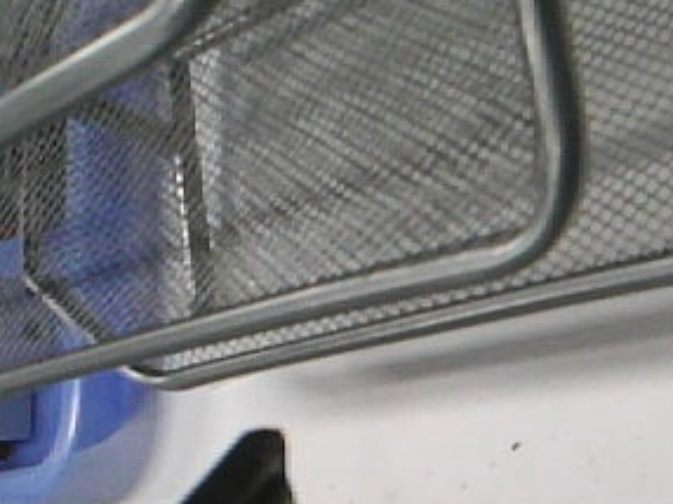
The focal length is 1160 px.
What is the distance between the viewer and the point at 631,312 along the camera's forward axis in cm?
27.8

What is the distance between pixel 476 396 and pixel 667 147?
8.9 cm

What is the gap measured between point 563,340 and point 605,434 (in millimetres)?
27

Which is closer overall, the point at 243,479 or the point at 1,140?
the point at 243,479

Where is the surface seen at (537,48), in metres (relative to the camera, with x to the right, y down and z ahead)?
(0.025, -0.025, 0.140)

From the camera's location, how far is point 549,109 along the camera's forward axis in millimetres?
140

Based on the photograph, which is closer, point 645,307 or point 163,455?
point 645,307

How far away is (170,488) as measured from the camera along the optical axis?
0.434 meters

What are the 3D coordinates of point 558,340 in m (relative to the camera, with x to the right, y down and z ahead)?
(0.057, 0.023, 0.296)

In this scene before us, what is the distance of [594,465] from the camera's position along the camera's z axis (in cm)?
28.2

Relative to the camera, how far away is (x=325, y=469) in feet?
1.205

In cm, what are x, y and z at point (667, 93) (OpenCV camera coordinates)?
(8.0, -3.8, 27.1)

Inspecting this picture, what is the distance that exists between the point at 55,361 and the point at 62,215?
0.094 m

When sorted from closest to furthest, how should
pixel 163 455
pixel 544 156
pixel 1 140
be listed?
pixel 544 156 < pixel 1 140 < pixel 163 455

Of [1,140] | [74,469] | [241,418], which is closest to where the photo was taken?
[1,140]

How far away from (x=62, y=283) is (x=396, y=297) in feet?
0.655

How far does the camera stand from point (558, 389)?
29.4 cm

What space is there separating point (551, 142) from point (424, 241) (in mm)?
71

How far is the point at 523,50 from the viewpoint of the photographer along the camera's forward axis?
143 millimetres

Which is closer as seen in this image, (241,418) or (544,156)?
(544,156)

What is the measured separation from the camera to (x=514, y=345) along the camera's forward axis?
1.010 feet

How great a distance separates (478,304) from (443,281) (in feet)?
0.234

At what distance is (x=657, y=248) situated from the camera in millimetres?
219
